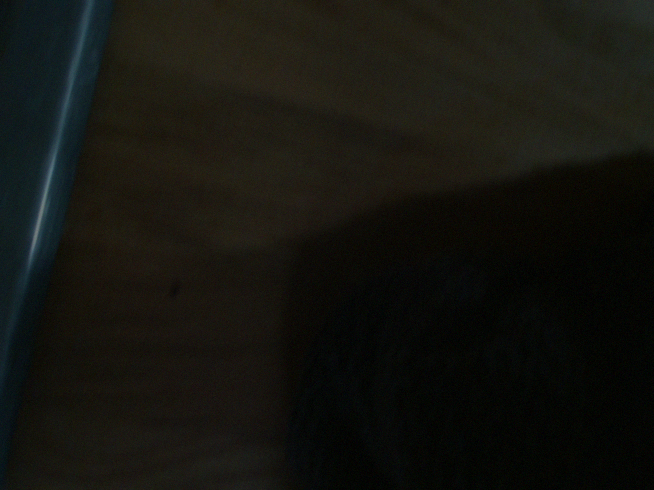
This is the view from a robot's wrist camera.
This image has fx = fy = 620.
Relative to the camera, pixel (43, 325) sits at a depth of 0.178 metres.
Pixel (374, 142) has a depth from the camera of 0.189 metres.
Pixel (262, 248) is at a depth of 0.185 metres.
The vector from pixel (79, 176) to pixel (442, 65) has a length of 0.113 metres.
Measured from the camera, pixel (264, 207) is 0.186 metres away.
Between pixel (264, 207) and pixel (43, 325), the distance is 0.071 metres.
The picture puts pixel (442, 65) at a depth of 0.191 metres.
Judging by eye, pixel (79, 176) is 0.179 metres from the camera.
